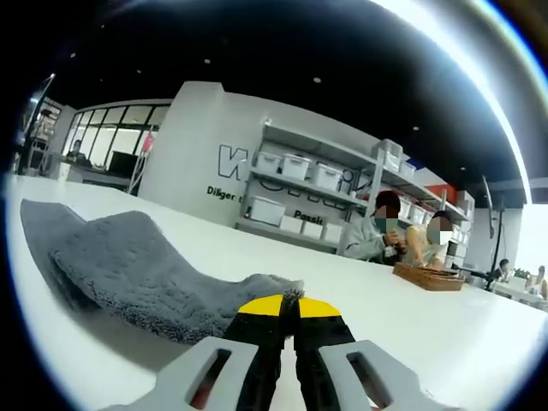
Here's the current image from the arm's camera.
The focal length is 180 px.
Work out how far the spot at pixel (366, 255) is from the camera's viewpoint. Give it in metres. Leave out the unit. 1.091
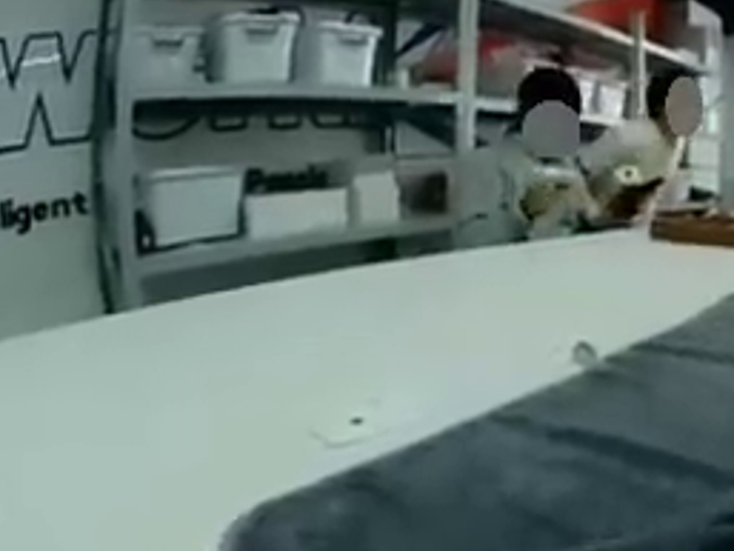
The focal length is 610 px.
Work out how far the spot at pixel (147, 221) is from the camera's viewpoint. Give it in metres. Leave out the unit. 2.213
